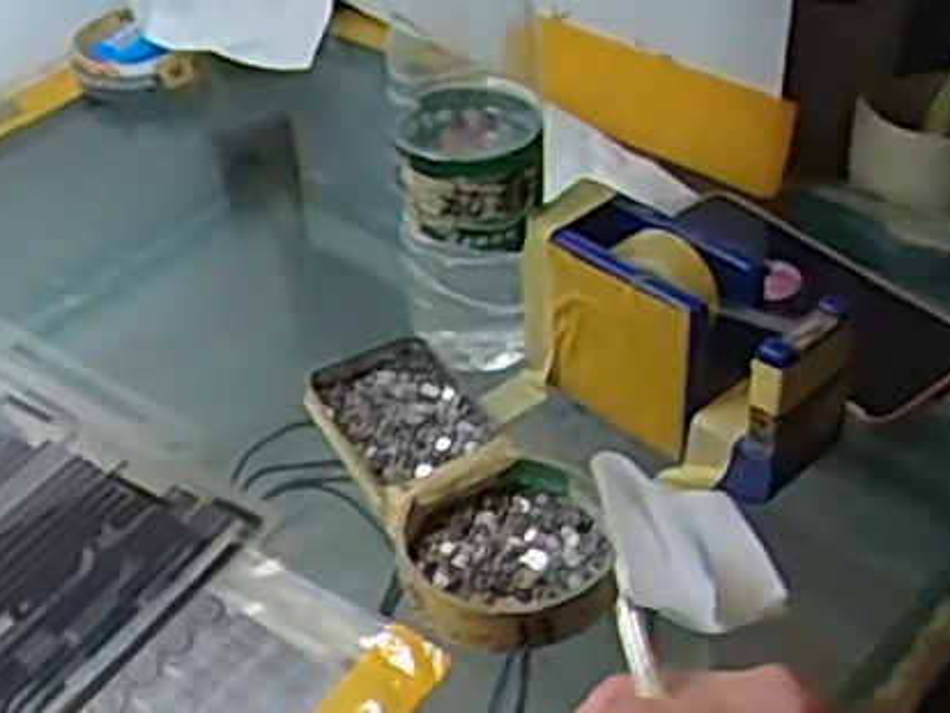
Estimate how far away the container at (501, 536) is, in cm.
52.0
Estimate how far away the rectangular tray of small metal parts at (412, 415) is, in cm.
57.8
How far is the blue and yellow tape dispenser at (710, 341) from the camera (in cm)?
54.5
